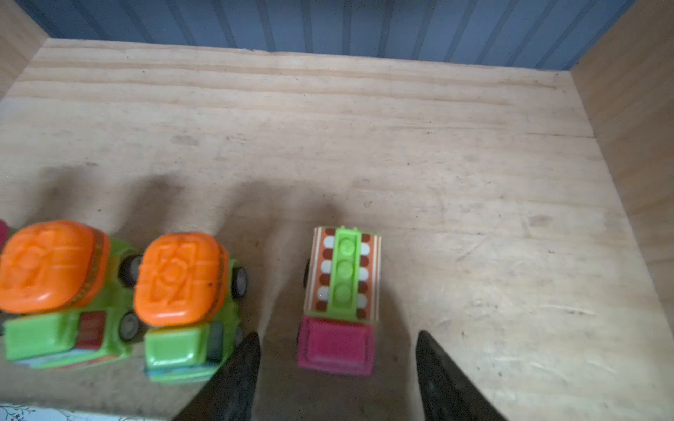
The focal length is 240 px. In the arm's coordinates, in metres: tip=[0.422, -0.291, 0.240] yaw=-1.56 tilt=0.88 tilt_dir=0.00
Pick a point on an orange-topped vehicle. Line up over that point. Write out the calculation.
Orange-topped vehicle: at (190, 279)
Spot straight below the gripper: (335, 347)
Gap right in the picture ~ -0.048 m
Gap up in the picture ~ 0.021 m
Picture right, in the arm's axes = (cos(yaw), sin(yaw)) = (cos(-1.56), sin(-1.56)) = (0.011, -1.000)
Picture up, in the arm's axes = (-sin(yaw), cos(yaw)) = (1.000, 0.011)
Move = gap right * picture right + gap up * picture up = -0.048 * (0.011, -1.000) + 0.021 * (1.000, 0.011) = (0.020, 0.048) m
Goal = tip + move = (0.422, -0.291) + (0.020, 0.048) = (0.442, -0.243) m
Length of the move = sqrt(0.020**2 + 0.048**2) = 0.052 m
Already lined up (within 0.02 m)? 0.052 >= 0.02, so no
